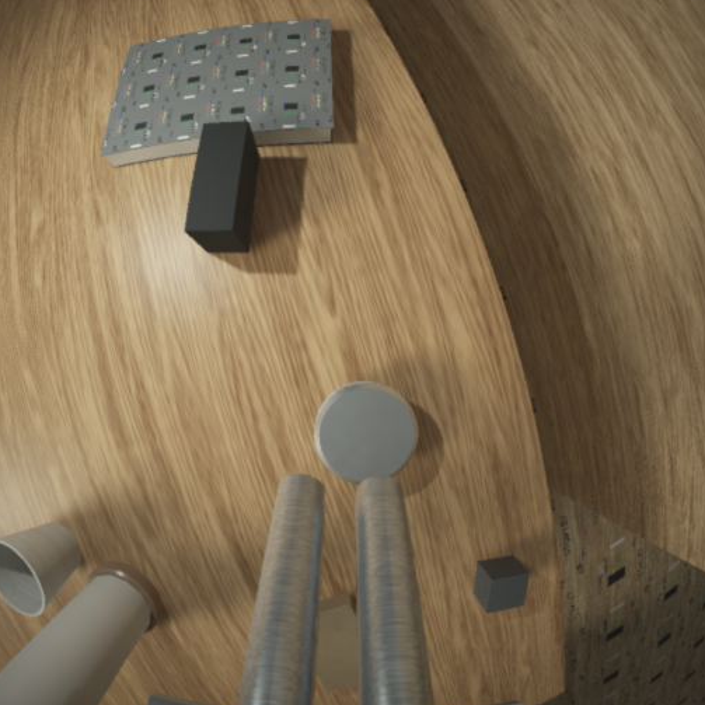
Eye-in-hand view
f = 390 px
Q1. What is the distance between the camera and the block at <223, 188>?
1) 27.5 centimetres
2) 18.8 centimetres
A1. 1

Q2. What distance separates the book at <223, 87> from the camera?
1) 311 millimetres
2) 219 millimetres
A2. 1

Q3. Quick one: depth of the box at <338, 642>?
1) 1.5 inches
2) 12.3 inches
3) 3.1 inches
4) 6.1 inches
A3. 2

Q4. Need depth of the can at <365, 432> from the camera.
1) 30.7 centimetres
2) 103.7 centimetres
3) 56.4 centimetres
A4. 1

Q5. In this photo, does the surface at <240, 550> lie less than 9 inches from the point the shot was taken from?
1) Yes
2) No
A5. 2

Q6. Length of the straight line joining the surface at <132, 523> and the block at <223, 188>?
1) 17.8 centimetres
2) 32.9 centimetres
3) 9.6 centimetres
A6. 2

